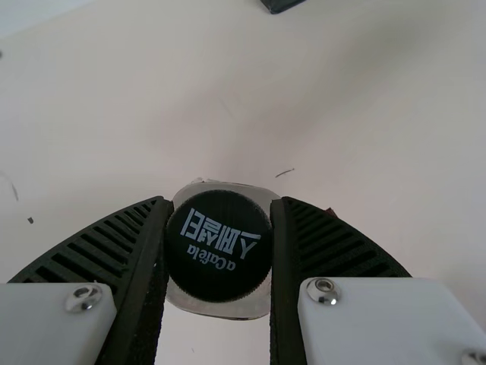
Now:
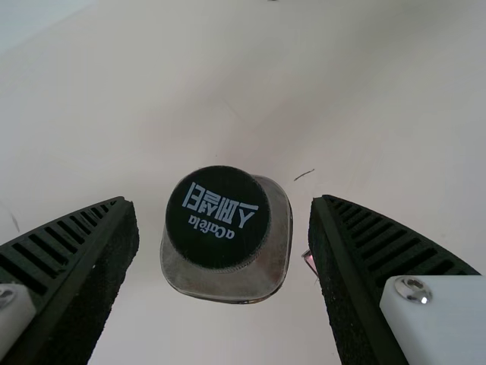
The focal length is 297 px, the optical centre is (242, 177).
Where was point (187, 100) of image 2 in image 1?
[186, 96]
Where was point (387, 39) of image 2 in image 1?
[369, 61]
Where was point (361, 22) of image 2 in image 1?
[348, 43]
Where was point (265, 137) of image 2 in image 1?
[253, 136]
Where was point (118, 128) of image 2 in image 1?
[119, 115]
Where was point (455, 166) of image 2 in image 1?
[416, 178]
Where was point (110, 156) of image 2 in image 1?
[109, 139]
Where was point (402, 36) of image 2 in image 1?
[383, 60]
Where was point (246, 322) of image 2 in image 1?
hidden
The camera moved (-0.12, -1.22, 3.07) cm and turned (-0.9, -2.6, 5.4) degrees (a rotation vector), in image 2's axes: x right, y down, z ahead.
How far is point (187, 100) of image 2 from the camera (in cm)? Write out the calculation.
Same point in image 1: (186, 96)
Lens distortion: small
With the camera's turn undone = (186, 96) rotated by (0.9, 2.6, -5.4) degrees = (192, 97)
Disparity in x = 192 - 187 = 5 px, too small to triangulate
Estimated depth ≈ 30.7 cm
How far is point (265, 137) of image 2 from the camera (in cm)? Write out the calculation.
Same point in image 1: (253, 136)
Lens distortion: small
With the camera's turn undone = (253, 136) rotated by (0.9, 2.6, -5.4) degrees = (262, 130)
Disparity in y = 130 - 137 = -7 px, too small to triangulate
Estimated depth ≈ 29.5 cm
